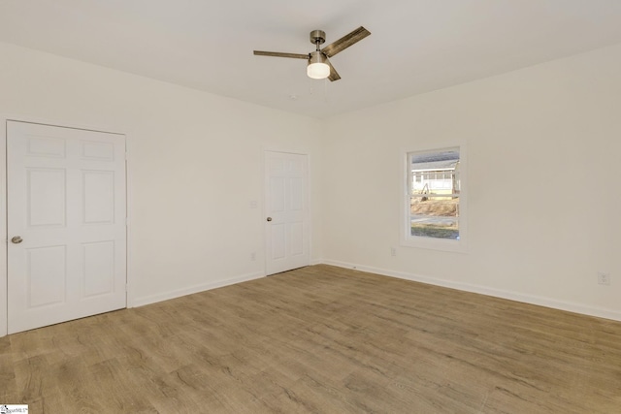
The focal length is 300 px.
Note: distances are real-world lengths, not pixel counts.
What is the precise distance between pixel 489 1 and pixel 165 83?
3678 millimetres

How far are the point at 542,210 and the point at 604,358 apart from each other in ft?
5.55

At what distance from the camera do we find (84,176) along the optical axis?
3.37 metres

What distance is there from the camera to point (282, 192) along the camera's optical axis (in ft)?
17.5

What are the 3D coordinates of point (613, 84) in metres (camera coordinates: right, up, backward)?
(3.19, 1.28, -3.14)

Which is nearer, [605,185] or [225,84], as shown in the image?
[605,185]

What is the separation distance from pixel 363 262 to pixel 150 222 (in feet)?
11.3

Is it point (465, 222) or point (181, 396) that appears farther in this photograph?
point (465, 222)

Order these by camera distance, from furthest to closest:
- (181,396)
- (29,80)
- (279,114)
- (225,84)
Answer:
(279,114) > (225,84) > (29,80) > (181,396)

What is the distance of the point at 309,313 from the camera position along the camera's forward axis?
3.41 metres

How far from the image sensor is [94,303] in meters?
3.45

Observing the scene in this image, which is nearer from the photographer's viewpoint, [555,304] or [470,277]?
[555,304]

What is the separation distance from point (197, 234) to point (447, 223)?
3650 mm

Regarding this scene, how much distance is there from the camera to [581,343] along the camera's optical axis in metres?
2.64

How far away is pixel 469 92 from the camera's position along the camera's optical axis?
4.08 metres

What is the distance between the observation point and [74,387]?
212 centimetres

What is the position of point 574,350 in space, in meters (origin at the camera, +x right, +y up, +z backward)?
(2.24, -1.22, -2.53)

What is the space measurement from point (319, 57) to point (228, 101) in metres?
2.41

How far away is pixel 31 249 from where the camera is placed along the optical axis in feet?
10.1

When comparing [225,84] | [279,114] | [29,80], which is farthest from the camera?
[279,114]

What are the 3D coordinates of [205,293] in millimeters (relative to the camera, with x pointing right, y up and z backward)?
(-1476, -1210, -4195)

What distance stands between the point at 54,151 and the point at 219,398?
10.1ft

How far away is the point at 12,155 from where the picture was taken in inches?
117
